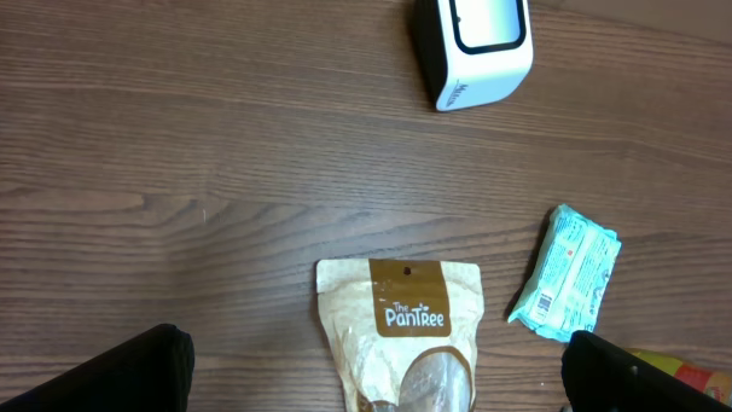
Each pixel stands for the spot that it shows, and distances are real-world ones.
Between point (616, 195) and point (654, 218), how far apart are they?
0.053 meters

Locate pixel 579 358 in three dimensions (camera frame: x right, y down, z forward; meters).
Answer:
(0.049, 0.035, 0.088)

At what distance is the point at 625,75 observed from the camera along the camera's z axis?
0.455 metres

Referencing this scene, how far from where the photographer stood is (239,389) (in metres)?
0.307

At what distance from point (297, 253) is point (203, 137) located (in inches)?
5.03

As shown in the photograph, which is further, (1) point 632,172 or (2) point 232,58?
(1) point 632,172

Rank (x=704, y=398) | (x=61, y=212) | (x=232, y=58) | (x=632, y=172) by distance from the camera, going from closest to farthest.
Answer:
(x=704, y=398)
(x=61, y=212)
(x=232, y=58)
(x=632, y=172)

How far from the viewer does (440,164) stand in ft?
1.249

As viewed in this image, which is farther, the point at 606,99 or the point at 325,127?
the point at 606,99

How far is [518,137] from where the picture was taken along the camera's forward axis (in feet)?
1.334

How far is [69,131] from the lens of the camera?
0.316m

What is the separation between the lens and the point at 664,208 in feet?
1.414

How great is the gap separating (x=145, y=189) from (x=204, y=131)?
2.65 inches

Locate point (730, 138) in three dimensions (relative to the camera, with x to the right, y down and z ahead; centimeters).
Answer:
(45.2, -8.4, 47.3)

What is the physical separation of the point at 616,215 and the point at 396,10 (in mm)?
319

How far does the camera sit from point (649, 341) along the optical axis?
0.395 m

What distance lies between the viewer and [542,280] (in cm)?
35.5

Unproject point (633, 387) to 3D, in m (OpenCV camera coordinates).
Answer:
(0.049, 0.033, 0.070)

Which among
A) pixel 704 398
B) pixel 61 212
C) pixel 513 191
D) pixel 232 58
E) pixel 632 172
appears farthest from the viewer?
pixel 632 172

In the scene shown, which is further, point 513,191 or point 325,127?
point 513,191

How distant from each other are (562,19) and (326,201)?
35.2cm

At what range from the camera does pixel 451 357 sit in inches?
12.77

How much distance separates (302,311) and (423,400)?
0.398 ft
